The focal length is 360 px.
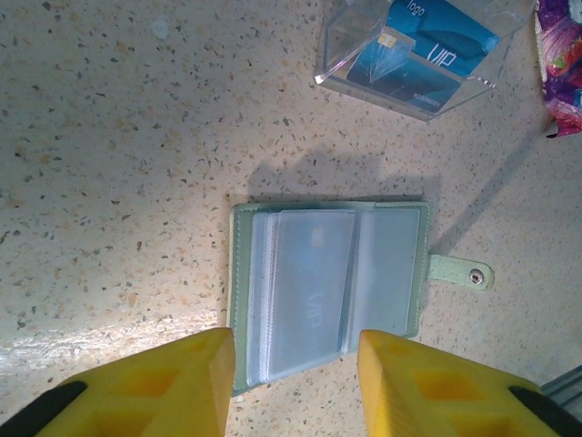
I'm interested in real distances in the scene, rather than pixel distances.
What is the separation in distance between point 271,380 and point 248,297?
0.05 m

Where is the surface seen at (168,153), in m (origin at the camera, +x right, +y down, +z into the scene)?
(-0.055, -0.029, 0.160)

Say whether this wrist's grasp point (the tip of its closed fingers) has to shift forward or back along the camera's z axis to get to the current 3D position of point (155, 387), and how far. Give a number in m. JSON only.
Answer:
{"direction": "back", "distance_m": 0.022}

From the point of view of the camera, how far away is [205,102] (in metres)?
0.17

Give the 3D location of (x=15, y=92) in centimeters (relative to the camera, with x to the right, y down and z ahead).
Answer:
(-10.0, -4.6, 12.8)

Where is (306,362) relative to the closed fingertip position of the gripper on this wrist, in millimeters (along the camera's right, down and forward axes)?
(8, 51, 114)

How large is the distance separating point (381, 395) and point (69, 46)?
0.517 ft

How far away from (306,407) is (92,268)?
161 mm

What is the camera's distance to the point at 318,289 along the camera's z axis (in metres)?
0.20

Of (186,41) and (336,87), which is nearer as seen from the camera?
(186,41)

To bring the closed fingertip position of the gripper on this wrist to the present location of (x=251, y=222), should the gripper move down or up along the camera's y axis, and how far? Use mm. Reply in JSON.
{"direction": "up", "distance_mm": 32}

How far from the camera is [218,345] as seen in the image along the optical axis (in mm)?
79

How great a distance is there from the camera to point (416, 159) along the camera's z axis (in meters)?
0.25

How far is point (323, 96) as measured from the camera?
202 mm

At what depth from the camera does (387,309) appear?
249 millimetres

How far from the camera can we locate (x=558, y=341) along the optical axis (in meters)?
0.47

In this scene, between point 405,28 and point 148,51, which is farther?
point 405,28

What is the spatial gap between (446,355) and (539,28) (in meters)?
0.35

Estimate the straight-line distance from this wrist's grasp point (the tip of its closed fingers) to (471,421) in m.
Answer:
0.05

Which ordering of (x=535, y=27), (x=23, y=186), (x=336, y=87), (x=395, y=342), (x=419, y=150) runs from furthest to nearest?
(x=535, y=27) → (x=419, y=150) → (x=336, y=87) → (x=23, y=186) → (x=395, y=342)

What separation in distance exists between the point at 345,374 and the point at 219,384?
18.9 cm

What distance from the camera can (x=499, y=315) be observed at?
36.0cm

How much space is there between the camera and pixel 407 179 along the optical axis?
9.90 inches

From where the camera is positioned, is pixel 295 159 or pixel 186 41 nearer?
pixel 186 41

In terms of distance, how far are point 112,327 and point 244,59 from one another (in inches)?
5.49

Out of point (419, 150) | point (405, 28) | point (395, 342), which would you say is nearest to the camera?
point (395, 342)

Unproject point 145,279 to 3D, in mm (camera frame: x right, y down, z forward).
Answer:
(-67, 29, 163)
